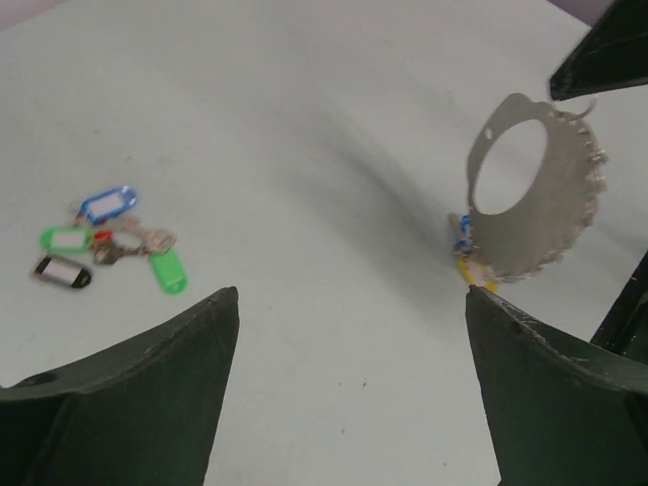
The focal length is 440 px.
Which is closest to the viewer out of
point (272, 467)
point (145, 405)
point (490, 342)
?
point (145, 405)

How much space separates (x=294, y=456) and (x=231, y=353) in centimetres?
23.6

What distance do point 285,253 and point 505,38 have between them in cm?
42.4

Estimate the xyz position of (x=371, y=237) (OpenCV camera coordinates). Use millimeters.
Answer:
(47, -5, 426)

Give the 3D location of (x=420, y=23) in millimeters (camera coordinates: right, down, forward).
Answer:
(129, -291, 568)

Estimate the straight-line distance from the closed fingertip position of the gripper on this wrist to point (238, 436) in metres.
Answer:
0.25

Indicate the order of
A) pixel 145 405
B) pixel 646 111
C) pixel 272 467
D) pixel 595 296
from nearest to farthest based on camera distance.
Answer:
pixel 145 405
pixel 272 467
pixel 595 296
pixel 646 111

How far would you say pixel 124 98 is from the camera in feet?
1.62

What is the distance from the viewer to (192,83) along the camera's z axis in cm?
50.7

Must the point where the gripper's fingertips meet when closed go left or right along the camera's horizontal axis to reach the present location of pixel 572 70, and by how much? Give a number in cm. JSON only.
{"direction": "right", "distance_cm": 13.1}

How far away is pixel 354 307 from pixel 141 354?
0.31 meters

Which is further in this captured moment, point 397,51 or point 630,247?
point 397,51

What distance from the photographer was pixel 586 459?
0.230ft

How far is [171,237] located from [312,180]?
147 mm

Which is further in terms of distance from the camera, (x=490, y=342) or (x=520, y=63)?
(x=520, y=63)

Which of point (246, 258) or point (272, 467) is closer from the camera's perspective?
point (272, 467)

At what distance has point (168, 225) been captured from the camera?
426 mm

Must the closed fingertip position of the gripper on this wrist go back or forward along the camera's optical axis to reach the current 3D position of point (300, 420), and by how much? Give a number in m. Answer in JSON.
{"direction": "forward", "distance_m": 0.203}

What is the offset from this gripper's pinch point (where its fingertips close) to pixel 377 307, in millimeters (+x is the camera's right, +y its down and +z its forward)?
(39, 39, 247)

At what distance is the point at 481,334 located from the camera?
130 millimetres

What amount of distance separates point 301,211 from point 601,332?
1.026ft

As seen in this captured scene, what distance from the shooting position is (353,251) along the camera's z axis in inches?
16.50

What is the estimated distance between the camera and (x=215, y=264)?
16.14 inches

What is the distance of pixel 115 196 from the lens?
427 mm

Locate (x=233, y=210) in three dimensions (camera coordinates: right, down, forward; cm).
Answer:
(-8.8, -3.2, 43.6)

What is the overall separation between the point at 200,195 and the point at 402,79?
276mm

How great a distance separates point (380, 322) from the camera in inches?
15.33
